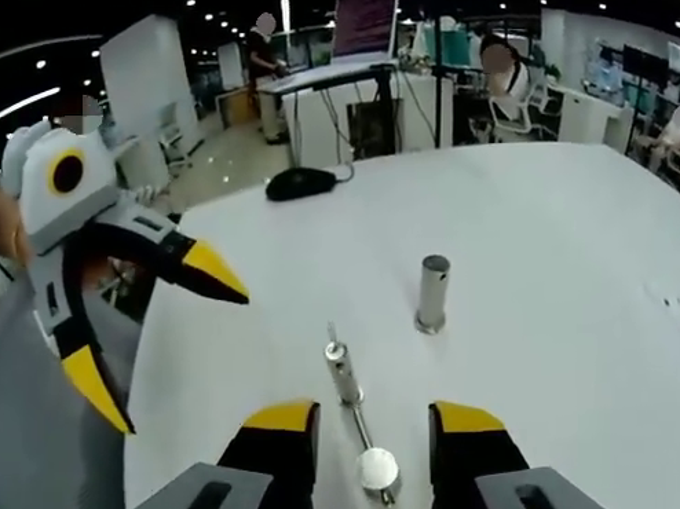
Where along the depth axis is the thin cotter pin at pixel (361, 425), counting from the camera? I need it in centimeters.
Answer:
~17.1 centimeters
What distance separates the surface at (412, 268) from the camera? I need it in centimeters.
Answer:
~28.5 centimeters
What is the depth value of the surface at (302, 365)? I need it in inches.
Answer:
~8.6 inches
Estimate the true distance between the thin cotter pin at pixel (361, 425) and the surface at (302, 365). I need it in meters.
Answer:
~0.069 meters
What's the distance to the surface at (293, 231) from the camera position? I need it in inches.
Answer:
~14.5 inches
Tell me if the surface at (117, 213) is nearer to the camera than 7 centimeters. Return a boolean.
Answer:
false
